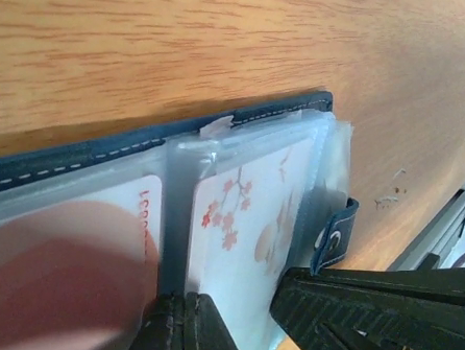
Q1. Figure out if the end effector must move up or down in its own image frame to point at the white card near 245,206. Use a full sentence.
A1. In the camera picture, the jaws need to travel toward the white card near 245,206 by going up.

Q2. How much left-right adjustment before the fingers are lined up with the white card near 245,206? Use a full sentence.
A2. Laterally, the white card near 245,206 lies away from the gripper tips by 1.6 centimetres to the right.

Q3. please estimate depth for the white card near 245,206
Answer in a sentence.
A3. The camera's distance to the white card near 245,206 comes out to 11.0 centimetres.

